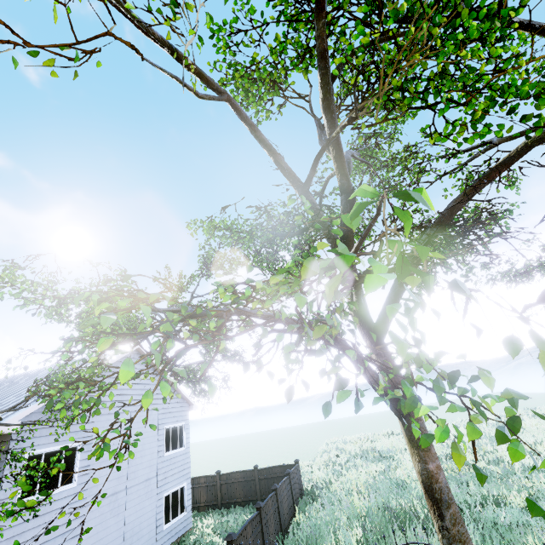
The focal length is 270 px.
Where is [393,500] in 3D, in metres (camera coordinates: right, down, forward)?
(5.79, 10.87, 13.01)

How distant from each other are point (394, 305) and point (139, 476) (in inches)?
622

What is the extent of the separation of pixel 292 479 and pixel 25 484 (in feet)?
47.1

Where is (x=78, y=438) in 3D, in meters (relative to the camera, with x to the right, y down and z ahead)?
(-7.42, 6.38, 10.44)

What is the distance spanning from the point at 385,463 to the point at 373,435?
1253 centimetres

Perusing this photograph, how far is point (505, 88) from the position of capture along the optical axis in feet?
12.7

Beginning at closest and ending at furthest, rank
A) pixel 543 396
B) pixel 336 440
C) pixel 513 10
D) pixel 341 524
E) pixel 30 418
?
pixel 513 10 < pixel 30 418 < pixel 341 524 < pixel 336 440 < pixel 543 396

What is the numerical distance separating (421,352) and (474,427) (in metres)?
0.66

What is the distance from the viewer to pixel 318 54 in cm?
569

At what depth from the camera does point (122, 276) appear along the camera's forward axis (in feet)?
8.45

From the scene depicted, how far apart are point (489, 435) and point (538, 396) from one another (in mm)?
32274

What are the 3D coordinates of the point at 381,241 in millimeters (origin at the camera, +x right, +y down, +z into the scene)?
(564, -162, 1416)

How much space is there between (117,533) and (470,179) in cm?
1794

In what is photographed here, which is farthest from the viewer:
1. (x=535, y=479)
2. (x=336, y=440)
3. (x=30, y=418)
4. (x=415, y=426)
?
(x=336, y=440)

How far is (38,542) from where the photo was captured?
8.45m

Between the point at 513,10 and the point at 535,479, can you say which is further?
the point at 535,479

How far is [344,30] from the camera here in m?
6.77

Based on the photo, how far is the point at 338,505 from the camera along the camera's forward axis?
1308 centimetres

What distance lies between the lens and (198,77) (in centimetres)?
572

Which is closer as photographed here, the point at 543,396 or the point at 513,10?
the point at 513,10

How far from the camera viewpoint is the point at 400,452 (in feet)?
74.8

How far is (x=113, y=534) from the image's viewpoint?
10727 millimetres

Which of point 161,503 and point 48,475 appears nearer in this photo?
point 48,475
